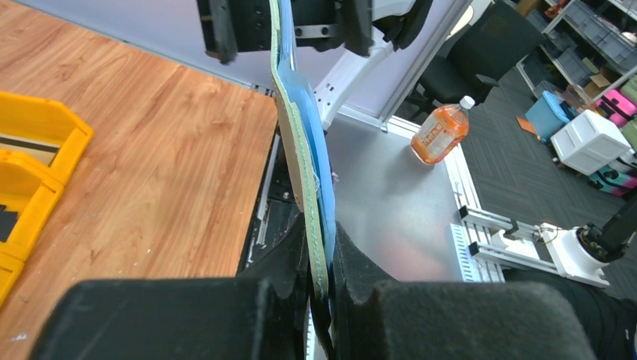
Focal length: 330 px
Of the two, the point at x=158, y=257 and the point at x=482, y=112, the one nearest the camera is the point at x=158, y=257.
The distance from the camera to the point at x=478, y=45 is 2.4 m.
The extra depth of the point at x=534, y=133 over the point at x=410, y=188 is 2.9 m.
